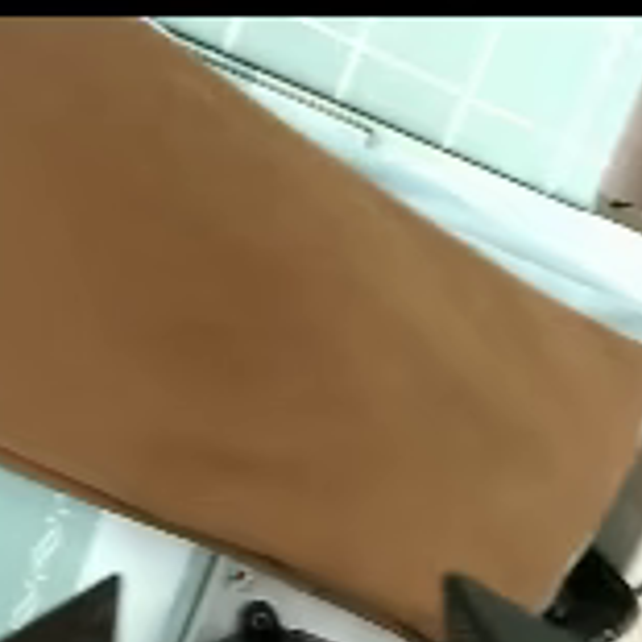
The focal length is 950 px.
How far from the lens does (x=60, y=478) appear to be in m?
0.433

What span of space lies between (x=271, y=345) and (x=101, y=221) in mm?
93

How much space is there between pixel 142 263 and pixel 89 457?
0.305 feet

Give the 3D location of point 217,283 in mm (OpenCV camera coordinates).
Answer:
(-46, -17, 427)

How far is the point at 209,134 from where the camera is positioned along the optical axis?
1.383 ft

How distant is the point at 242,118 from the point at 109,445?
6.23 inches

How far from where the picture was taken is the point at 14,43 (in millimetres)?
407

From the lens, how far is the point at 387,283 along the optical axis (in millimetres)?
439

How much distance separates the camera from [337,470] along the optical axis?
44.5cm

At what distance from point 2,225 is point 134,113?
7.5 centimetres

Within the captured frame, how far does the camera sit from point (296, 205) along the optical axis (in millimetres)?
430

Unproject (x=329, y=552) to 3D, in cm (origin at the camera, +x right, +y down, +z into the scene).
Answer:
(0.4, 11.2, 45.0)

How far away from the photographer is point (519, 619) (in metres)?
0.166

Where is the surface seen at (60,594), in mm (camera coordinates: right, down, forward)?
(-133, 140, 469)

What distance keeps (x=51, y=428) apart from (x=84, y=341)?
43 millimetres

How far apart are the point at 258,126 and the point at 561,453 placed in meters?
0.211

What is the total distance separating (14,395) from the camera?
0.421 m

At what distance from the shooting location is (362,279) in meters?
0.437
